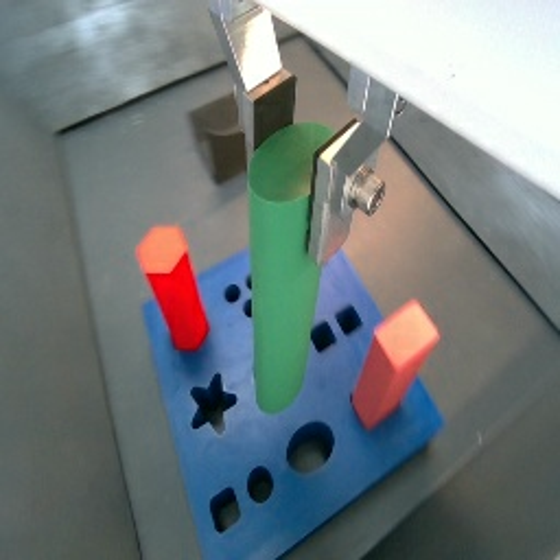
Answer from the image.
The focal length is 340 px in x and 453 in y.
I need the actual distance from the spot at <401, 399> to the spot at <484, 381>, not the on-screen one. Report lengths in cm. 14.2 cm.
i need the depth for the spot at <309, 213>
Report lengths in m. 0.135 m.
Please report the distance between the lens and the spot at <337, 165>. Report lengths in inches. 4.4 in.
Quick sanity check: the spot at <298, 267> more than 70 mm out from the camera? Yes.
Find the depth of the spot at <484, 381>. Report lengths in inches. 15.0 in.
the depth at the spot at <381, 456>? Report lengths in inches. 12.0 in.
